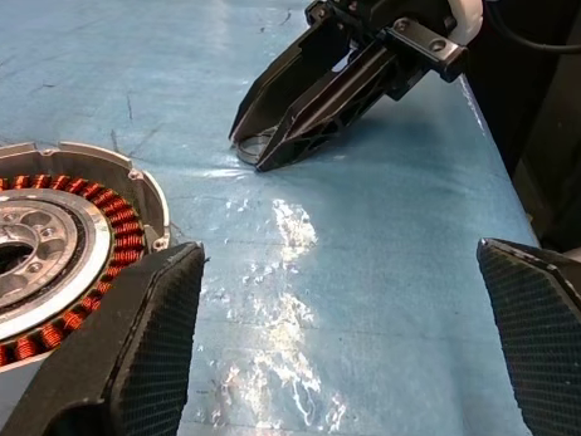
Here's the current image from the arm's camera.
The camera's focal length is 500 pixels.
**Question:** am i right that the point at (464, 377) is further from camera than the point at (448, 121)
(yes/no)
**Answer:** No

**Question:** Which lies at the greater depth: the point at (111, 238) or the point at (289, 228)? Use a full sentence.
**Answer:** Between the point at (111, 238) and the point at (289, 228), the object deeper in the scene is the point at (289, 228).

**Question:** Depth-wise, which is further back, the point at (98, 128) or the point at (89, 298)? Use a full sentence.
**Answer:** Between the point at (98, 128) and the point at (89, 298), the greater distance from the camera belongs to the point at (98, 128).

**Question:** Is the point at (454, 249) more distant from the camera than 3.6 in? (yes/no)
**Answer:** Yes

**Question:** Distance between the point at (89, 298) and the point at (464, 377) please
A rough figure will do. Use a full sentence.
**Answer:** A straight line from the point at (89, 298) to the point at (464, 377) would be 4 in long.

**Question:** Distance, the point at (448, 121) to the point at (454, 249)? A rough figure will do. Use a full sentence.
**Answer:** A straight line from the point at (448, 121) to the point at (454, 249) would be 4 in long.

